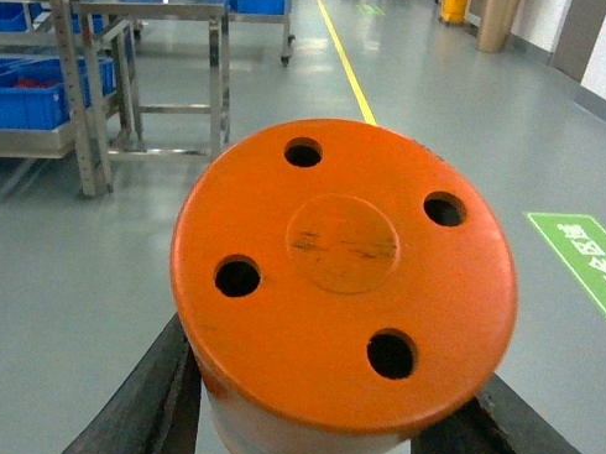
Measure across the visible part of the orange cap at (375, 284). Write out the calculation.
Physical size ~ 4.6 cm
Endpoints: (174, 239), (515, 316)
Size in pixels = sqrt((515 - 174)**2 + (316 - 239)**2) = 350 px
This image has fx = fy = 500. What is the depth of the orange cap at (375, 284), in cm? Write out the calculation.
Depth = focal length * physical size / size in pixels = 500 * 4.6 / 350 = 6.6 cm
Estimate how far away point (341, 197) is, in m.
0.067
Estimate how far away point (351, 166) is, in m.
0.068
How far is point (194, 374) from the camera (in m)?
0.076
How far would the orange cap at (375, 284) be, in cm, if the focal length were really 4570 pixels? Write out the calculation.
Depth = focal length * physical size / size in pixels = 4570 * 4.6 / 350 = 60.1 cm
